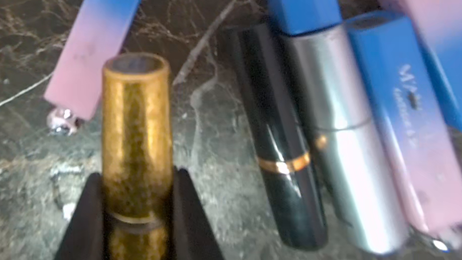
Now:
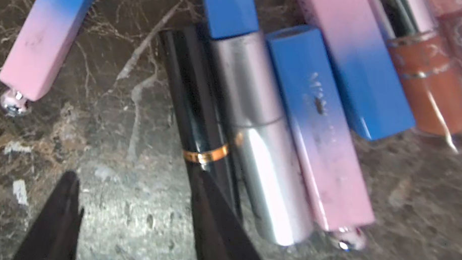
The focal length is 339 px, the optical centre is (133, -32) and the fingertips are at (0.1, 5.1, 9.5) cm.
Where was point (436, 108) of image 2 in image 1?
out of view
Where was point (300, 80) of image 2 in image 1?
[390, 75]
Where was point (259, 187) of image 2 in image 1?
[348, 193]
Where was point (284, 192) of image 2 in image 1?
[377, 197]
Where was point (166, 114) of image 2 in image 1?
[230, 119]
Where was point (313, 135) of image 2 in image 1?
[407, 133]
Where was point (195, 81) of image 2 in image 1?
[269, 83]
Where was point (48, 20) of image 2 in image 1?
[98, 28]
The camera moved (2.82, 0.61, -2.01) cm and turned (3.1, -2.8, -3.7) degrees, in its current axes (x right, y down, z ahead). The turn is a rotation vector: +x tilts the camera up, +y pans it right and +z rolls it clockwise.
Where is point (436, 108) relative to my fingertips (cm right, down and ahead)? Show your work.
Same point in image 1: out of view, so can't triangulate
Depth ≈ 12.7 cm
Right of the camera ≈ 11.4 cm
Down from the camera ≈ 4.9 cm
Offset = (right, down, depth) - fingertips = (11.4, 4.9, 12.7) - (0.1, 5.1, 9.5) = (11.3, -0.2, 3.2) cm
Between the fingers? no
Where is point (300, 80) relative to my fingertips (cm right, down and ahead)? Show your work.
Same point in image 1: (390, 75)
Lens distortion: small
Corrected for the turn = (390, 75) rotated by (-3.1, 2.8, 3.7) degrees = (414, 118)
Shift in x = 414 - 300 = 114 px
Pixels from centre = 414 - 133 = 281 px
Depth = (focal length · move right - pixels from centre · move ahead) / shift = (339 · 2.82 - 281 · (-2.01)) / 114 = (955.98 - (-564.81)) / 114 = 1520.79 / 114 = 13.3 cm
Right of the camera ≈ 6.6 cm
Down from the camera ≈ 4.1 cm
Offset = (right, down, depth) - fingertips = (6.6, 4.1, 13.3) - (0.1, 5.1, 9.5) = (6.5, -1.0, 3.8) cm
Between the fingers? no
